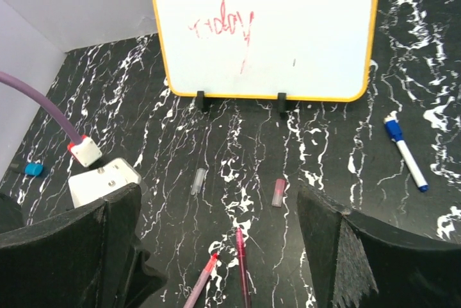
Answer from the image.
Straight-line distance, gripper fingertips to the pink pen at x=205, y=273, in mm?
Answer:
about 273 mm
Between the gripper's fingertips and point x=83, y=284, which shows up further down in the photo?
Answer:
point x=83, y=284
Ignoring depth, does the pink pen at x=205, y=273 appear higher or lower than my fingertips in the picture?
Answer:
lower
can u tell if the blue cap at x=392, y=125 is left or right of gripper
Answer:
right
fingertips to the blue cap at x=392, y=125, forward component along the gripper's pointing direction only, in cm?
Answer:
about 19.3 cm
